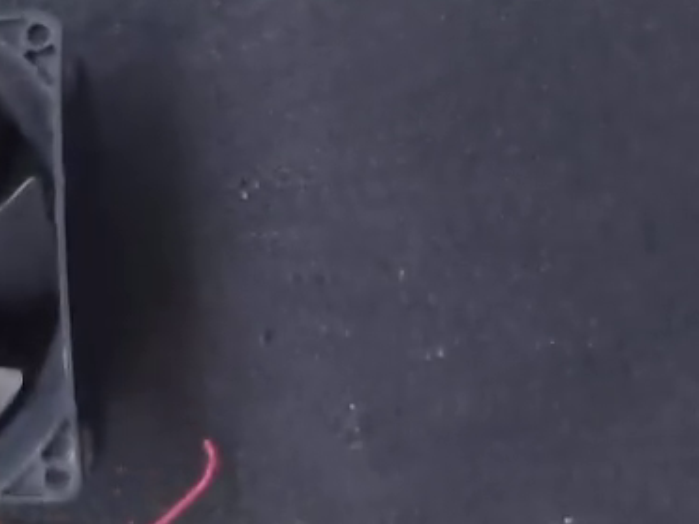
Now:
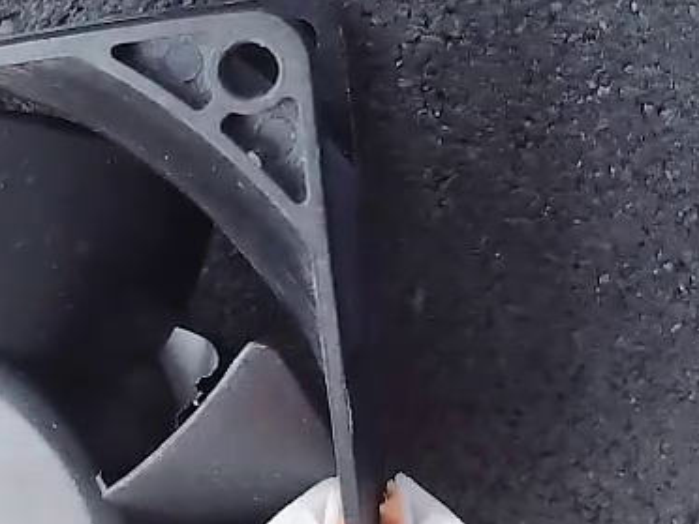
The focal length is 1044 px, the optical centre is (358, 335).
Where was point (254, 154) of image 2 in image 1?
[36, 67]
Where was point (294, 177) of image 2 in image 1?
[50, 77]
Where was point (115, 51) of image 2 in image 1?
out of view
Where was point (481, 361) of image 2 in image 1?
[133, 237]
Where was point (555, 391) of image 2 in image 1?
[174, 253]
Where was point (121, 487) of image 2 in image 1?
out of view
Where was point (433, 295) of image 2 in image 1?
[107, 201]
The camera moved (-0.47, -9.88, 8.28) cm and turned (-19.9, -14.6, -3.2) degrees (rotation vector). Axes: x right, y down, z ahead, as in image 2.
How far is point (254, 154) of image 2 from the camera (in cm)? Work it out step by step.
Same point in image 1: (36, 67)
Lens distortion: too large to triangulate
Depth ~ 7.8 cm
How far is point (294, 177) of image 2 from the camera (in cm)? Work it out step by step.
Same point in image 1: (50, 77)
Lens distortion: too large to triangulate
Depth ~ 8.0 cm
